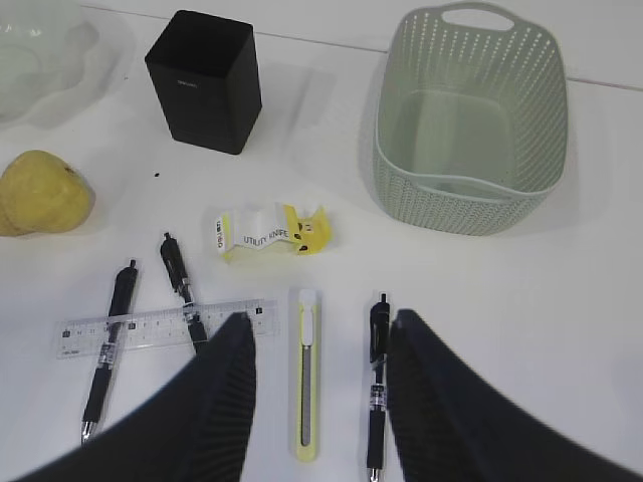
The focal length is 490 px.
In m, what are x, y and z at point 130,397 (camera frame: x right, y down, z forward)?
(-0.145, 0.132, 0.374)

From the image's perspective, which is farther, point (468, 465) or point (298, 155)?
point (298, 155)

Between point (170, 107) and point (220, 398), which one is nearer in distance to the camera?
point (220, 398)

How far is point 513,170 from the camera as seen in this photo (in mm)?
482

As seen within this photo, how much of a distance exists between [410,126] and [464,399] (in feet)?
1.519

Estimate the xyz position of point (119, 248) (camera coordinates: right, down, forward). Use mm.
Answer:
(-181, 23, 439)

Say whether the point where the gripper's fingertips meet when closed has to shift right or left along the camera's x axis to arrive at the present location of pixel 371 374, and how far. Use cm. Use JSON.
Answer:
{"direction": "right", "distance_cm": 3.8}

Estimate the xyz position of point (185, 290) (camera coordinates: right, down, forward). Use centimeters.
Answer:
(-11.5, 5.7, 41.1)

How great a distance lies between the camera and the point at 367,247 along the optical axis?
0.442 meters

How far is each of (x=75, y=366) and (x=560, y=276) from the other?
1.324ft

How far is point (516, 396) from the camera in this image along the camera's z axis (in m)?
0.377

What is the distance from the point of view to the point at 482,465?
0.062 m

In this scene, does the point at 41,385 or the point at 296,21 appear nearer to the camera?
the point at 41,385

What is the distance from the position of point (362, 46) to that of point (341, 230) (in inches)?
9.82

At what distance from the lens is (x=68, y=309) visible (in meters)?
0.409

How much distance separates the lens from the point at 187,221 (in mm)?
455

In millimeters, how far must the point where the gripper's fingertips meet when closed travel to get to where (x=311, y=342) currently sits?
274

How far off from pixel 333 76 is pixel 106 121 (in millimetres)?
246

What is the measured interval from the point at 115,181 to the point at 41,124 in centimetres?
11.6

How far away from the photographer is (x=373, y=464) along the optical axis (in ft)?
1.128

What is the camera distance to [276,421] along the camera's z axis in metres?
0.365

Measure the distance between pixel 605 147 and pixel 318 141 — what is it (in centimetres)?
29.1

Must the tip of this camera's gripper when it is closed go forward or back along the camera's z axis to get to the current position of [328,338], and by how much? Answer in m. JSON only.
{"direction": "forward", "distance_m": 0.277}

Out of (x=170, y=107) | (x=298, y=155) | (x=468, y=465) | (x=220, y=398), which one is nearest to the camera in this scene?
(x=468, y=465)

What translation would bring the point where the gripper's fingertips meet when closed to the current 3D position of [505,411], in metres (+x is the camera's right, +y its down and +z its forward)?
(0.029, 0.004, -0.045)

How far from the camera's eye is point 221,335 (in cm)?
10.2

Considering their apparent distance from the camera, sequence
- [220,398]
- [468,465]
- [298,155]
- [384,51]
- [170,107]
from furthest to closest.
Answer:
[384,51] > [298,155] > [170,107] > [220,398] > [468,465]
